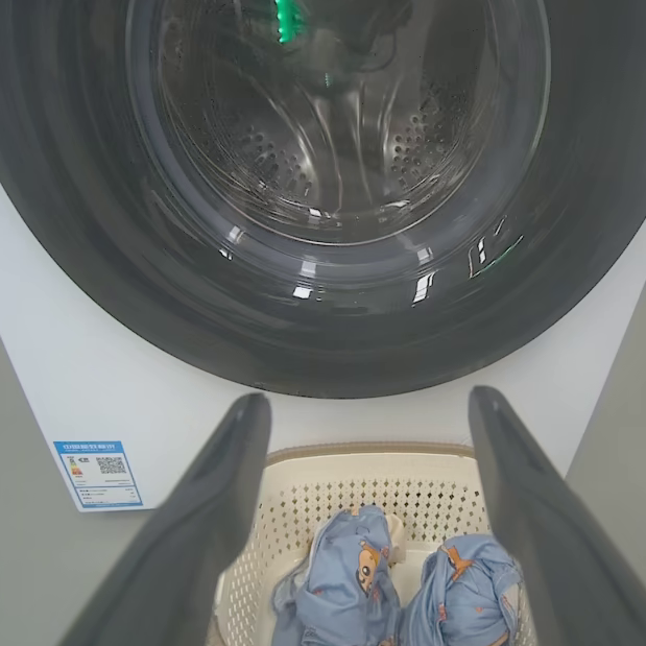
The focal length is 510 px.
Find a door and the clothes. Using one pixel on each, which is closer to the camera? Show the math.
Door: at (29, 208), depth ~ 36.2 cm
Clothes: at (387, 598), depth ~ 51.7 cm
Depths: 36.2 < 51.7
Closer to the camera: door
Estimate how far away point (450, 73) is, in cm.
40.3
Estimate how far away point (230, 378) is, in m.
0.462
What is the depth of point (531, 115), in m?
0.400
